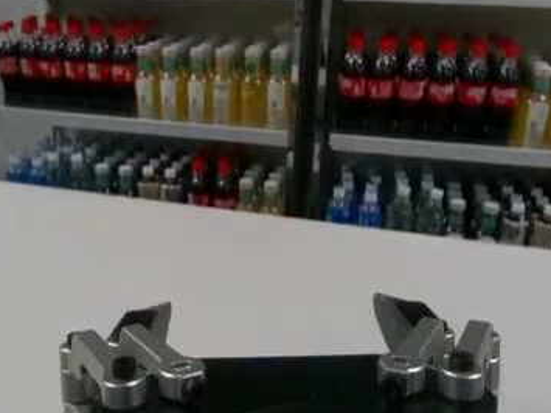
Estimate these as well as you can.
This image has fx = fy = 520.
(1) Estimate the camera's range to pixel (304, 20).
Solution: About 114.8 cm.
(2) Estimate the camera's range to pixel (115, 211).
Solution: About 63.7 cm.
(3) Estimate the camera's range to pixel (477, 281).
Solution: About 51.7 cm.
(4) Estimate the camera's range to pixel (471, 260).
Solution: About 55.7 cm.
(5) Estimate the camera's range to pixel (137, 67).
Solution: About 137.2 cm.
